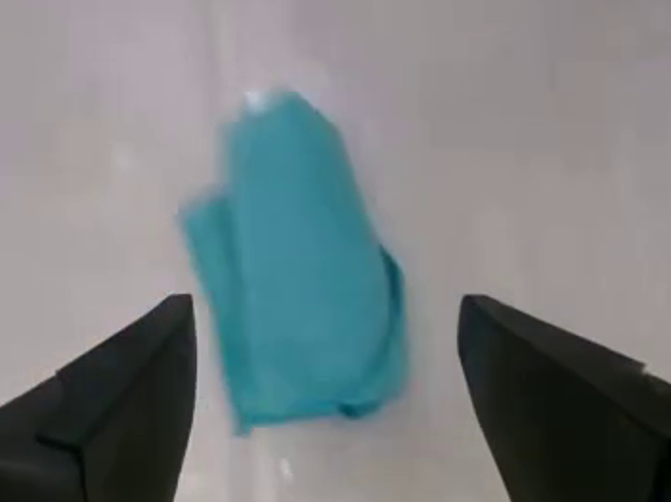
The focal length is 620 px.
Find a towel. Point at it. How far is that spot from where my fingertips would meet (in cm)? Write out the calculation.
Where the fingertips would meet: pixel (332, 334), depth ≈ 11.0 cm
Towel: pixel (293, 262), depth ≈ 28.9 cm
Ahead = object depth - fingertip depth = 28.9 - 11.0 = 17.9 cm
Right of the fingertips ≈ -0.1 cm
Down from the fingertips ≈ -0.2 cm
Total distance = √(ahead² + right² + down²) = √(17.9² + (-0.1)² + (-0.2)²) = 17.9 cm
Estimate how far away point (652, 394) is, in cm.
7.0
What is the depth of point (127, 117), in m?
0.35
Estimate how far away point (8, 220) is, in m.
0.35
